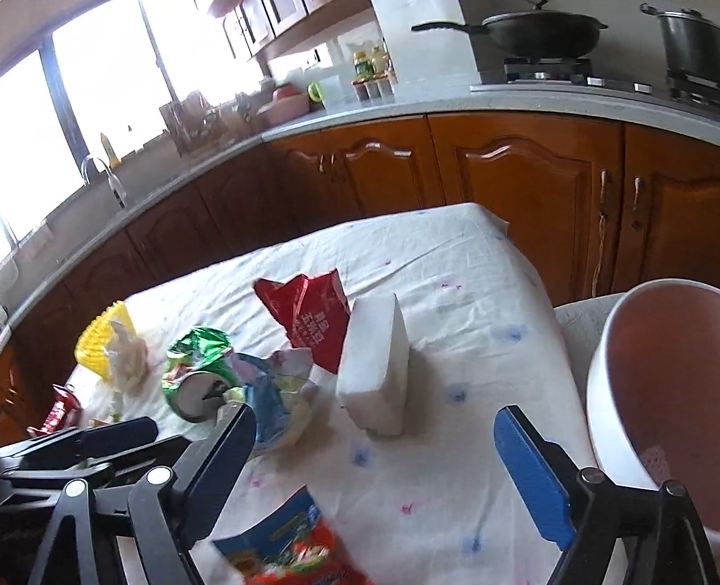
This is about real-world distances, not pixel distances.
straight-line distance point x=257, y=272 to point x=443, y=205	59.6 cm.
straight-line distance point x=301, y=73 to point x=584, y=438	214.6 cm.
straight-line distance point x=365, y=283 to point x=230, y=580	27.8 cm.
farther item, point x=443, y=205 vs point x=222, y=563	Point x=443, y=205.
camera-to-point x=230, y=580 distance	13.0 cm.
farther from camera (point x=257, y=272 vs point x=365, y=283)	Point x=257, y=272.
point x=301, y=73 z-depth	168.0 cm.
